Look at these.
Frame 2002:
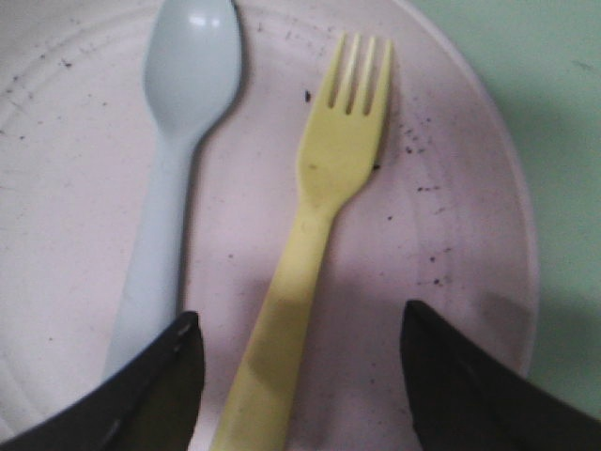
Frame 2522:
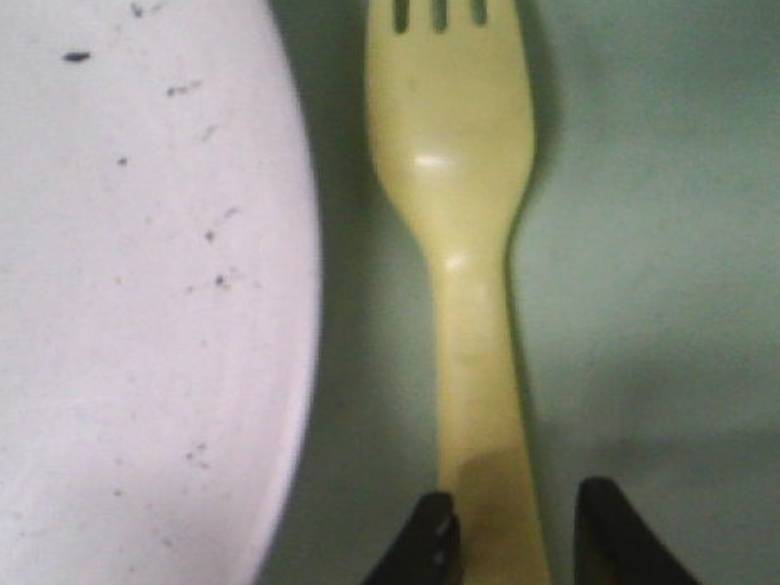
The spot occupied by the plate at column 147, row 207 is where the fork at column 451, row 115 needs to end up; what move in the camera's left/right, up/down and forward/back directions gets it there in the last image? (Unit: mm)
left 48; down 13; forward 7
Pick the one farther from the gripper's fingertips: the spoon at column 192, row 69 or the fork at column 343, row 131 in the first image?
spoon
